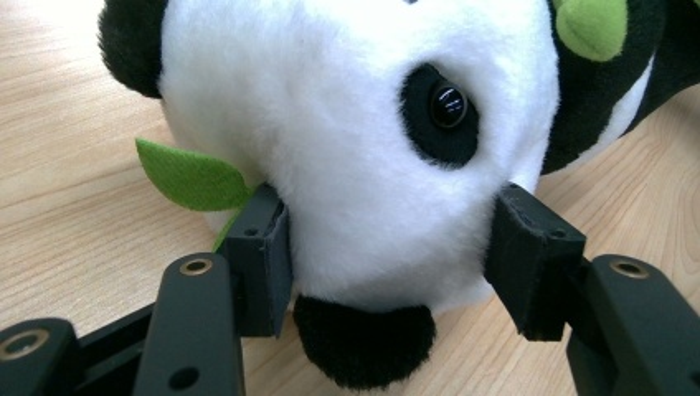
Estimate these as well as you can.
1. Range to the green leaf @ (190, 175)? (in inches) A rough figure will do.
Approx. 4 inches
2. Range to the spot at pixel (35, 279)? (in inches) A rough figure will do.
Approx. 5 inches
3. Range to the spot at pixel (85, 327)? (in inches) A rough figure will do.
Approx. 4 inches
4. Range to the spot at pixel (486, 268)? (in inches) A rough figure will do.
Approx. 4 inches
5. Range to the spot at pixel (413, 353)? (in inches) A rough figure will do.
Approx. 4 inches
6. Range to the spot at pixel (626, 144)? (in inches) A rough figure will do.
Approx. 11 inches
